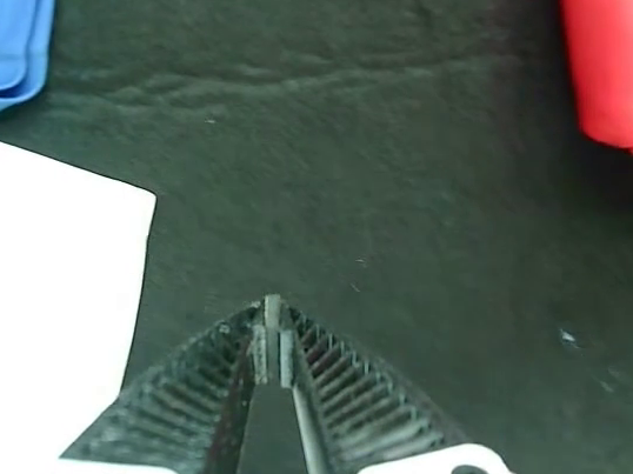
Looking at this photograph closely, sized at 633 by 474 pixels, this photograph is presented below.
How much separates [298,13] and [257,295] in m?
0.101

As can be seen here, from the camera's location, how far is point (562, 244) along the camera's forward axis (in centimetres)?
19.2

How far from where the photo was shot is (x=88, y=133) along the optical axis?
19.1 centimetres

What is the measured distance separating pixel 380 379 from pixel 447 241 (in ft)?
0.345

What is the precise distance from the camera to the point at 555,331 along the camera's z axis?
0.654 ft

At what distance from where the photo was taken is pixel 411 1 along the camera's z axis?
0.581 ft

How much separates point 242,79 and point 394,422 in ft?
0.441

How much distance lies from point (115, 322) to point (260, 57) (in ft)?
0.373

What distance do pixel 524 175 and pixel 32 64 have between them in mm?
174

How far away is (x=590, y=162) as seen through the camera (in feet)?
0.610

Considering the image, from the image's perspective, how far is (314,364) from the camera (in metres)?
0.107

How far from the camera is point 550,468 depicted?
21.1cm

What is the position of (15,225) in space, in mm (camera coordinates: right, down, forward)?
(-111, -4, 200)

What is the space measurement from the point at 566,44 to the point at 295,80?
0.092 m

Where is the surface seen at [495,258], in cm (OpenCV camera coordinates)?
(6.5, 0.8, 19.5)

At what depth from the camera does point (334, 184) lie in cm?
19.2

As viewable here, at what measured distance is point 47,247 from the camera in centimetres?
20.3

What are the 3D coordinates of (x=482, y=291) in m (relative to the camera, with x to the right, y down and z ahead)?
(0.062, 0.020, 0.198)
